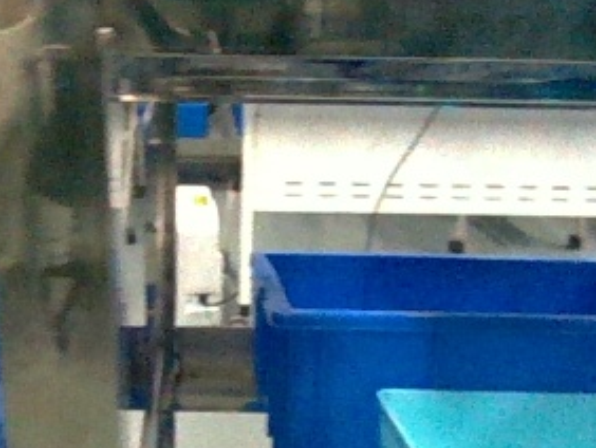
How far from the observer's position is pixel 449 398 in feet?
2.479

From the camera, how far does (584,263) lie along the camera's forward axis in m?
1.115

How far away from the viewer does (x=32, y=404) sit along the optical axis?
0.262m

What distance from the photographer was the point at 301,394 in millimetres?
765

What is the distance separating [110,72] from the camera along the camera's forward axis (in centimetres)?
24.0

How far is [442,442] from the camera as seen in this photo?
75.8cm

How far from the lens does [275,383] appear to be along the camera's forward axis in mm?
783

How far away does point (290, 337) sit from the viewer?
2.480 ft
